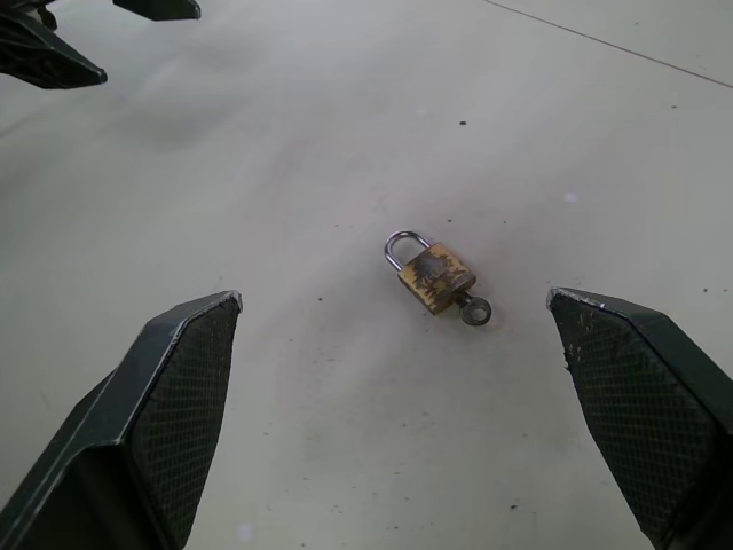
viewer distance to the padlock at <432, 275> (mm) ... 186
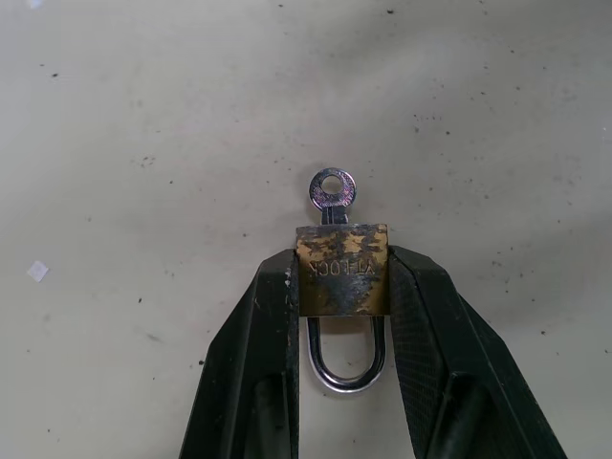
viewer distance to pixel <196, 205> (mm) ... 112
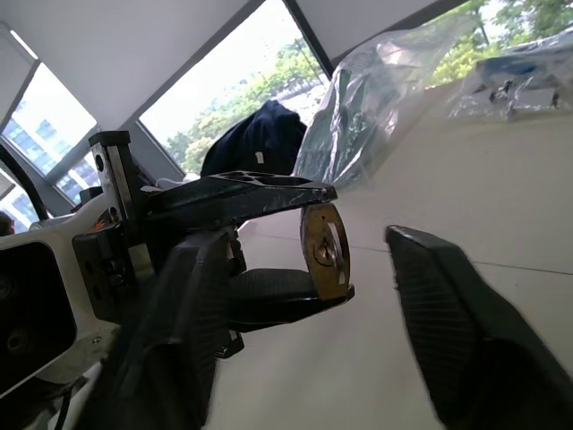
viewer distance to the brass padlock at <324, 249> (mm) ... 109
